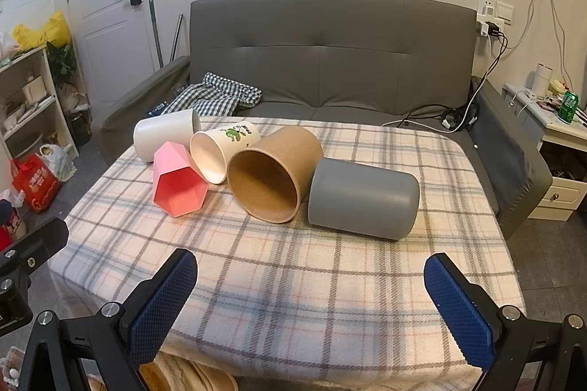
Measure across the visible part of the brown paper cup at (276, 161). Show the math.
Real size: about 11.2 cm
Edges: (248, 212), (297, 126)
Size in pixels = sqrt((297 - 248)^2 + (212 - 126)^2) = 99 px
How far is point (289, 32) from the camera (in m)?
0.907
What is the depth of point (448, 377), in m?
0.155
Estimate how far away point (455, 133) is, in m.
0.853
